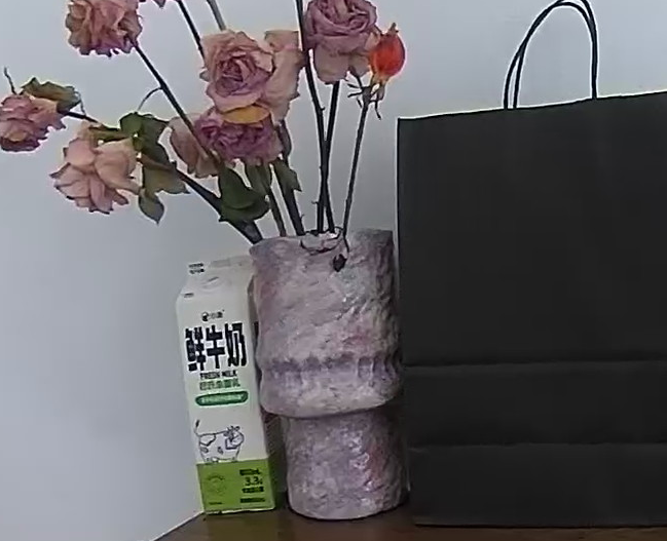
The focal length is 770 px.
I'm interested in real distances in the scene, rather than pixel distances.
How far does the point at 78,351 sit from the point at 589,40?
66.4 cm

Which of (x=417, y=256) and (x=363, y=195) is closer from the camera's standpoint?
(x=417, y=256)

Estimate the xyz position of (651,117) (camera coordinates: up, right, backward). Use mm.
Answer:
(119, 223, -518)

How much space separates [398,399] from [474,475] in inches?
4.15

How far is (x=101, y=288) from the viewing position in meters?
0.883

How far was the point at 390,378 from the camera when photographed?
0.632 meters

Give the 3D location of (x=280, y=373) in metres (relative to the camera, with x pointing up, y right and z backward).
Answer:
(-0.085, -0.046, -0.642)

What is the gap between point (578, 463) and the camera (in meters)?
0.538

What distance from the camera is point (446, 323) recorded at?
589mm

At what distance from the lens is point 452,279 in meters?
0.589

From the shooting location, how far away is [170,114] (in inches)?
32.82

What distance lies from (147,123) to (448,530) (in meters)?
0.434

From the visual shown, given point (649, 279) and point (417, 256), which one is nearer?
point (649, 279)

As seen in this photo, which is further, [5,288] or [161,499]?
[5,288]

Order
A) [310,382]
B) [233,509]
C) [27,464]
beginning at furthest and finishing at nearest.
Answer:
[27,464], [233,509], [310,382]

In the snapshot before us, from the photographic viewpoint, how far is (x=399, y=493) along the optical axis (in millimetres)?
652

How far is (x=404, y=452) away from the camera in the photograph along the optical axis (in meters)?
0.667

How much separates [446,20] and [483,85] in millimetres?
78

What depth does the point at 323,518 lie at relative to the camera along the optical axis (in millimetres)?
642

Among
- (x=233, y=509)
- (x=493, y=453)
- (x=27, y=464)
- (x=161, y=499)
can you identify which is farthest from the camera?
(x=27, y=464)

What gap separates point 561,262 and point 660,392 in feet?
0.400

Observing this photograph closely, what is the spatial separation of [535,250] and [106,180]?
34.3 centimetres

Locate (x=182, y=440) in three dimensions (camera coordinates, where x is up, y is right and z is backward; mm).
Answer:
(-182, -174, -835)
